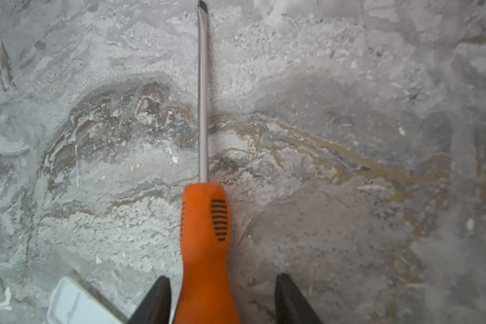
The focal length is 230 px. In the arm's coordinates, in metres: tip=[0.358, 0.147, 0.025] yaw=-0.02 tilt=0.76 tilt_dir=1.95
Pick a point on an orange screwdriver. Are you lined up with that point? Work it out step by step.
Orange screwdriver: at (205, 239)
Spot straight below the gripper: (220, 288)
Gap right in the picture ≈ -0.002 m
Gap up in the picture ≈ 0.019 m
Picture right, in the arm's axes = (cos(yaw), sin(yaw)) = (cos(-0.02), sin(-0.02)) = (1.000, -0.020)
Picture up, in the arm's axes = (-sin(yaw), cos(yaw)) = (0.020, 1.000)
Move = gap right × picture right + gap up × picture up = -0.002 × (1.000, -0.020) + 0.019 × (0.020, 1.000) = (-0.002, 0.019) m
Target = tip + move = (0.358, 0.147) + (-0.002, 0.019) = (0.356, 0.166) m
Length of the move = √((-0.002)² + 0.019²) = 0.019 m
Lined up (within 0.02 m)? 0.019 < 0.02, so yes
